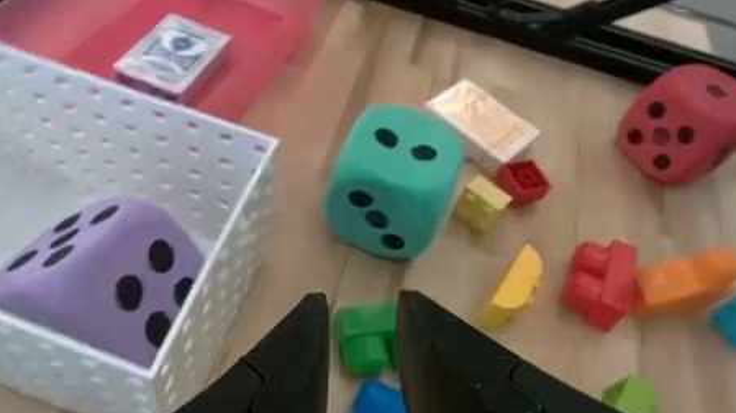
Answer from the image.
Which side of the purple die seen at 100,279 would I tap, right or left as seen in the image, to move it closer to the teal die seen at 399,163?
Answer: left
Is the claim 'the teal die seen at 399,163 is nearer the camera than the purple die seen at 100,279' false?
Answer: yes
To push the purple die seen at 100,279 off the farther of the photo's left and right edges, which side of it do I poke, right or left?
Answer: left
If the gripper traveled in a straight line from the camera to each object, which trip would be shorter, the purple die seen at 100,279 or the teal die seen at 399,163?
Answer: the purple die
